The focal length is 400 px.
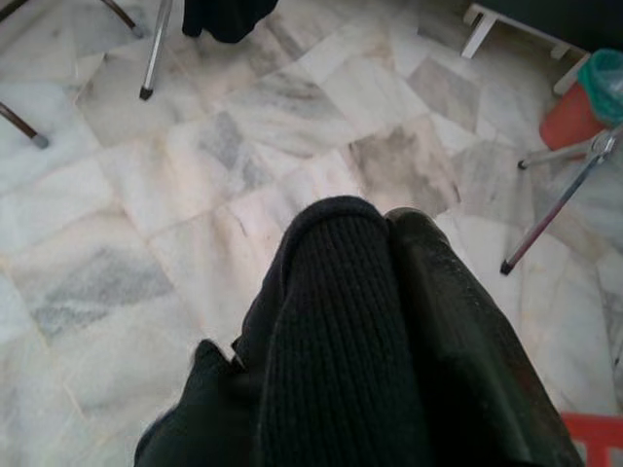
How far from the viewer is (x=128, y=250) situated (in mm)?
877

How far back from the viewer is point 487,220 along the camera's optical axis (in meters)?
1.15

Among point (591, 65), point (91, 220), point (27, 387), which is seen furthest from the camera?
point (591, 65)

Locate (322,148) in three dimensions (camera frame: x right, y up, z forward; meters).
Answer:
(0.031, 0.236, 1.139)

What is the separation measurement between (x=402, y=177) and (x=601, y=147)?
0.47m

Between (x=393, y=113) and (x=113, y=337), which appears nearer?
(x=113, y=337)

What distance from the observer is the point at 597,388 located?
0.97m

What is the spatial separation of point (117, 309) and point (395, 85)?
1.10 m

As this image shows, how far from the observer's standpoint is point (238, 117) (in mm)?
1122

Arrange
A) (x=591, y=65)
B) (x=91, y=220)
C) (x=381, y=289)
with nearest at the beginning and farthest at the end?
(x=381, y=289) → (x=91, y=220) → (x=591, y=65)

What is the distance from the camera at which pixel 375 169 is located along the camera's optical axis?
114.6 cm

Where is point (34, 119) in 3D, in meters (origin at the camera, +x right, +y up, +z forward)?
(-0.684, 0.275, 0.970)

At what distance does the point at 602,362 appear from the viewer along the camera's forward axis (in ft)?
3.33

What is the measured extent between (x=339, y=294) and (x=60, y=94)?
1217mm

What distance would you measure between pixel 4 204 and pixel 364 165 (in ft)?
2.89

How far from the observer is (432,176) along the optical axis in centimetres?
118.6

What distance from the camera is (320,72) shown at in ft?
4.25

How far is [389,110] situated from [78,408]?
113.6cm

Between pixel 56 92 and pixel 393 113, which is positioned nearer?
pixel 56 92

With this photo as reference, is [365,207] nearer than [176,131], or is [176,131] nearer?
[365,207]

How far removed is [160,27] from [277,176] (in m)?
0.48

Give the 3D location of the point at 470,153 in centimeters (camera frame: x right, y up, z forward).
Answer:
(51.2, 24.9, 127.5)

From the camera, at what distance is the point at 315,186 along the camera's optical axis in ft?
3.51
